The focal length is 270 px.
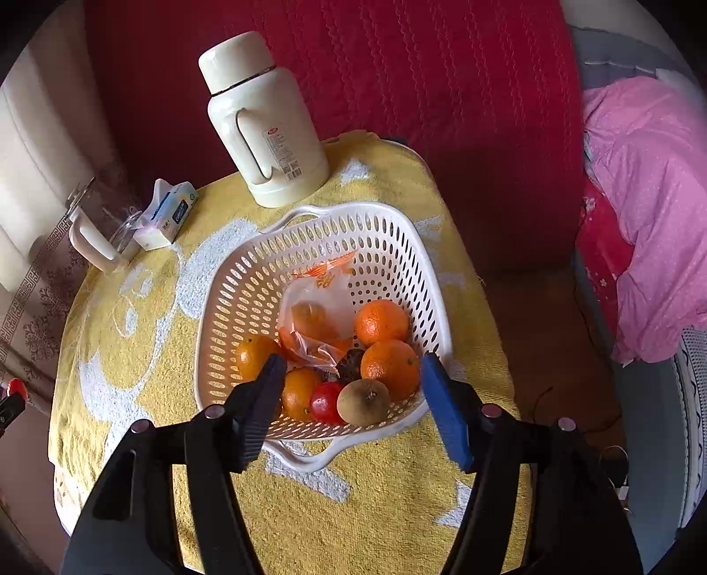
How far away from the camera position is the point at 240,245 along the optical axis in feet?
0.704

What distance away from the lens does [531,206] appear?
2.498 ft

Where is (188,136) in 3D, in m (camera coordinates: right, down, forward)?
(-0.571, -0.540, 0.723)

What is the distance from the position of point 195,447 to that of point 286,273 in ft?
0.638

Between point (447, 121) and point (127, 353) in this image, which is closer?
point (127, 353)

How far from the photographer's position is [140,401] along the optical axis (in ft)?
0.776

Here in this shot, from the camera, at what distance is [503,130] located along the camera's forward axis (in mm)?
623

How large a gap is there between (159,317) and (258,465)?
9.81 inches

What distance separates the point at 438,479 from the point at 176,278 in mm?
386

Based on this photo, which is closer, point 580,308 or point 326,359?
point 326,359

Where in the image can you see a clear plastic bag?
[316,310]

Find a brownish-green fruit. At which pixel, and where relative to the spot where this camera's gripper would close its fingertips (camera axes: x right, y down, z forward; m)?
[363,401], offset (0.006, 0.021, 0.001)

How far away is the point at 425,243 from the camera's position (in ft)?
0.870

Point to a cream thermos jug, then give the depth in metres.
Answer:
(265, 128), 0.266 metres

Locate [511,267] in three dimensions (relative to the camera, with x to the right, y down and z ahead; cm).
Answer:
(63.8, -8.7, 94.3)

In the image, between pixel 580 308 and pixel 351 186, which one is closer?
pixel 351 186

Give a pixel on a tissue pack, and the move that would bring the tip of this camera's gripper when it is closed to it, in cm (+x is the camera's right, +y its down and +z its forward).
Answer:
(170, 212), offset (-31.6, -17.1, 25.8)

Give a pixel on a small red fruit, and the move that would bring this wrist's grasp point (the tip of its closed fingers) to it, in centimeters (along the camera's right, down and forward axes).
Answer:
[326, 401], offset (-1.6, 3.1, 2.4)

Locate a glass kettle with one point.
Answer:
(100, 221)

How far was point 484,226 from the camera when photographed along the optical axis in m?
0.846

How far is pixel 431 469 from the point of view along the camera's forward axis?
6.04 inches

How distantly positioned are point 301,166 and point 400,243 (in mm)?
209

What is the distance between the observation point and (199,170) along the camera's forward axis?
2.693 feet
